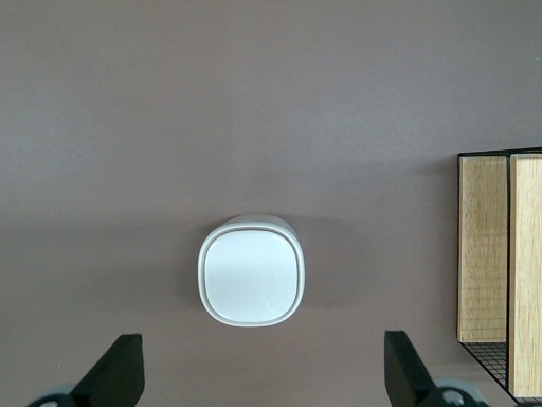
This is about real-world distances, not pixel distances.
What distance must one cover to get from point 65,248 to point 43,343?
0.525ft

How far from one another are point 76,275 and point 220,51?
1.373 feet

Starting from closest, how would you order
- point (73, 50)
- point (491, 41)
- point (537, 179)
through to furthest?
1. point (537, 179)
2. point (491, 41)
3. point (73, 50)

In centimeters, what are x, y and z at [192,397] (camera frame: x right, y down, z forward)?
(-12.6, 31.3, 67.4)

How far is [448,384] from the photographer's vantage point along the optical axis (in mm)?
648

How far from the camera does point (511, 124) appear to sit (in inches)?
23.78

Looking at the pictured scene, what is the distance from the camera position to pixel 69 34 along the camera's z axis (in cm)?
63.2

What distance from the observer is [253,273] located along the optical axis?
0.508 meters

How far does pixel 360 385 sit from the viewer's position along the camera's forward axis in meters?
0.657

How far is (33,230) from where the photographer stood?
66.4 cm

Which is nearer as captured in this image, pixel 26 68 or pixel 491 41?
pixel 491 41

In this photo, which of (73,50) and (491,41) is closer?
(491,41)

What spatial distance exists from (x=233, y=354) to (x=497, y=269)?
432 mm

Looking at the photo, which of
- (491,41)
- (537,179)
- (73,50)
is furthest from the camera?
(73,50)

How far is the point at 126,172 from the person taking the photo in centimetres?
64.7

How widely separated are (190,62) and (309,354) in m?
0.496

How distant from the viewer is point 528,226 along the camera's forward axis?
457 mm

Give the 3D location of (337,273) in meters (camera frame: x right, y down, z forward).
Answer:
(0.105, 0.111, 0.642)

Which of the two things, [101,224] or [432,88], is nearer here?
[432,88]

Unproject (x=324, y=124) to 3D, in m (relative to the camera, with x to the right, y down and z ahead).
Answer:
(0.083, -0.122, 0.622)

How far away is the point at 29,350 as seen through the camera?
68.1 centimetres

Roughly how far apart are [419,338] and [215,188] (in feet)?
1.321

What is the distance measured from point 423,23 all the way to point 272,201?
358mm
